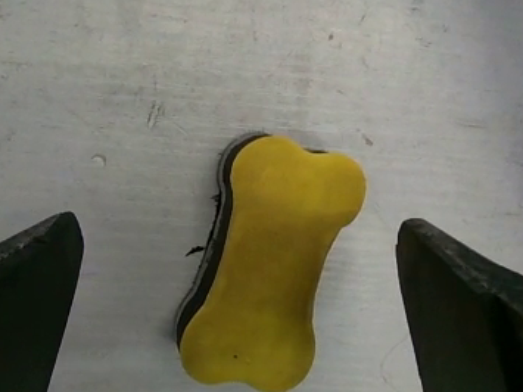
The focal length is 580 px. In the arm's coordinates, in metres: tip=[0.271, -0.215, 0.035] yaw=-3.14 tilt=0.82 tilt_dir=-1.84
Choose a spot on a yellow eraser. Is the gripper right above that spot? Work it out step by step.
Yellow eraser: pixel (289, 196)
Going straight down, the gripper lands at: (229, 223)
Error right in the picture ≈ 0.015 m
Error up in the picture ≈ 0.007 m
Picture right, in the arm's axes = (cos(yaw), sin(yaw)) = (cos(-3.14), sin(-3.14)) = (-1.000, -0.002)
Picture up, in the arm's axes = (-sin(yaw), cos(yaw)) = (0.002, -1.000)
Move = error right × picture right + error up × picture up = 0.015 × (-1.000, -0.002) + 0.007 × (0.002, -1.000) = (-0.015, -0.007) m
New position = tip + move = (0.271, -0.215) + (-0.015, -0.007) = (0.256, -0.222) m
Distance to move = √((-0.015)² + (-0.007)²) = 0.017 m
Lined up (within 0.02 m)? 0.017 < 0.02, so yes
